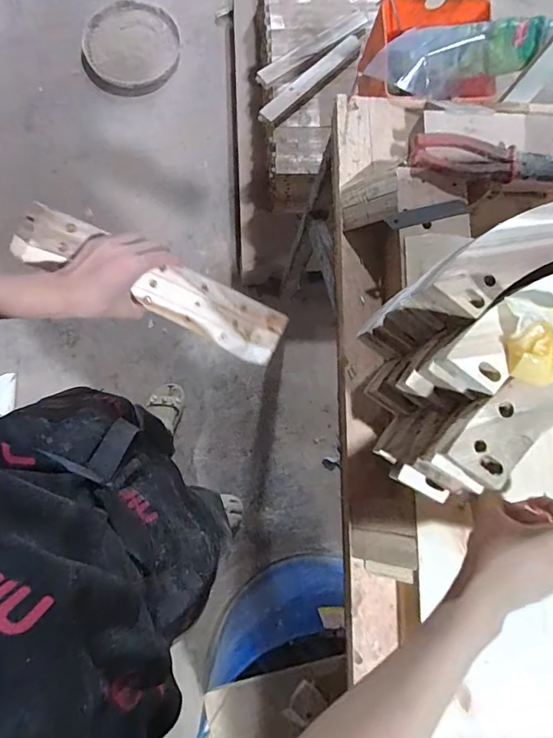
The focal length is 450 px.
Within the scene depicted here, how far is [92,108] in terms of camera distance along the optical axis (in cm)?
138.0

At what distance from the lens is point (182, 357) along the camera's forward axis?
1306mm

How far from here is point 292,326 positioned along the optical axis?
1.409 metres

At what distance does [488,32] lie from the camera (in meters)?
0.542

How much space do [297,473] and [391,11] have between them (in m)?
1.081

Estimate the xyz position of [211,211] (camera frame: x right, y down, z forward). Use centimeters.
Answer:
(-20.7, -49.5, 137.2)

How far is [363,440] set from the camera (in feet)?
1.700

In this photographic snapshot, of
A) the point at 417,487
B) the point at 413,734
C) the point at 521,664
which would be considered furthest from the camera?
the point at 521,664

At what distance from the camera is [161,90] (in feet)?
4.642

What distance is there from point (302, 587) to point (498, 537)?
2.562ft

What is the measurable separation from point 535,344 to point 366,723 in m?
0.269

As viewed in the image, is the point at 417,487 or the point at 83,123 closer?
the point at 417,487

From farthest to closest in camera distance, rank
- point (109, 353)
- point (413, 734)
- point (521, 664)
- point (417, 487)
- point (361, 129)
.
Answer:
point (109, 353)
point (361, 129)
point (521, 664)
point (417, 487)
point (413, 734)

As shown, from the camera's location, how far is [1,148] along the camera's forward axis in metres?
1.334

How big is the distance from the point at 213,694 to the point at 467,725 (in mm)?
499

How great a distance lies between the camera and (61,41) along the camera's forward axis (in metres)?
1.381

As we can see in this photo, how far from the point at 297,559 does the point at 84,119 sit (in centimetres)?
148.8

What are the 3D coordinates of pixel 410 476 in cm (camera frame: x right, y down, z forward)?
(10.3, 8.2, 37.2)

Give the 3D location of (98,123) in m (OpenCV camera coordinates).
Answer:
(-0.582, -0.803, 1.384)

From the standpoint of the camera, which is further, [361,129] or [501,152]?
[361,129]

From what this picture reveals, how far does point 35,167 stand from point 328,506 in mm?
1360

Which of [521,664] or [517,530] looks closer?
[517,530]

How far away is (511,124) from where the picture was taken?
53.5cm
